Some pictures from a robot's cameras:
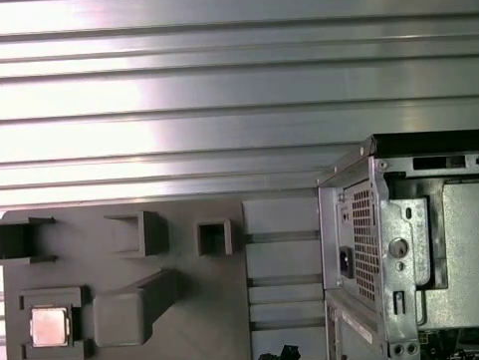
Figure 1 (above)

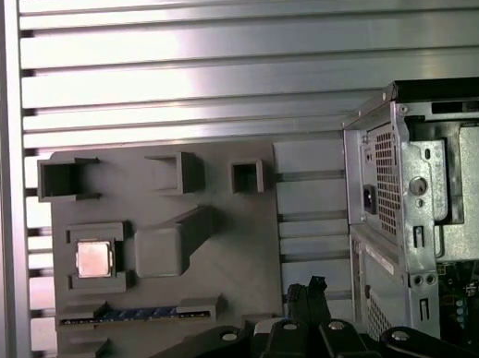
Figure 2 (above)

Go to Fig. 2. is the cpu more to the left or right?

left

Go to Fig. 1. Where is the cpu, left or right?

left

